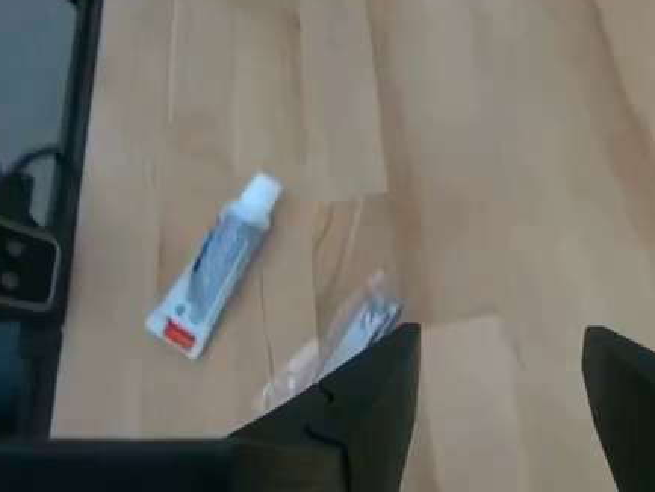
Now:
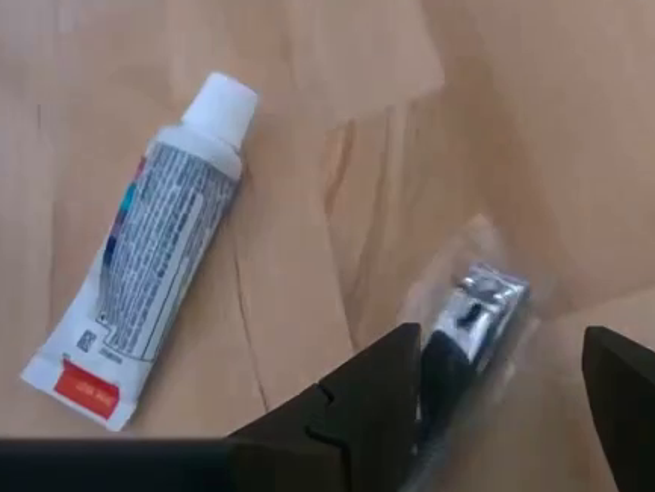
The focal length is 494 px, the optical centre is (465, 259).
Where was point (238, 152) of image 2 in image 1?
[268, 216]
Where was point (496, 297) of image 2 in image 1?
[384, 312]
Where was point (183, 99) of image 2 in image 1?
[241, 176]
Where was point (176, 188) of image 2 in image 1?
[234, 236]
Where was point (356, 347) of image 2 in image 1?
[319, 330]
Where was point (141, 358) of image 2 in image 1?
[208, 323]
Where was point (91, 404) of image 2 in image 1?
[181, 343]
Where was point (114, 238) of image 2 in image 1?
[199, 258]
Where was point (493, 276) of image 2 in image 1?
[384, 300]
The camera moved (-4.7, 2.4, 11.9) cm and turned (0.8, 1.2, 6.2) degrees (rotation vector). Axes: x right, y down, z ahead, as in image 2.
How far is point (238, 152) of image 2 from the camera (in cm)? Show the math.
Same point in image 1: (268, 216)
Lens distortion: small
Without the rotation = (268, 216) rotated by (-0.8, -1.2, -6.2) degrees = (253, 245)
Shift in y = 245 - 152 = 93 px
Pixels from centre = 245 - 259 = -14 px
Depth = (focal length * move down - pixels from centre * move ahead) / shift = (494 * 2.4 - (-14) * 11.9) / 93 = (1185.6 - (-166.6)) / 93 = 1352.2 / 93 = 14.5 cm
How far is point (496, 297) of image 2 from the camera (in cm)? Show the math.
Same point in image 1: (384, 312)
Lens distortion: small
Without the rotation = (384, 312) rotated by (-0.8, -1.2, -6.2) degrees = (380, 328)
Shift in x = 380 - 496 = -116 px
Pixels from centre = 380 - 465 = -85 px
Depth = (focal length * move right - pixels from centre * move ahead) / shift = (494 * (-4.7) - (-85) * 11.9) / (-116) = (-2321.8 - (-1011.5)) / (-116) = -1310.3 / (-116) = 11.3 cm
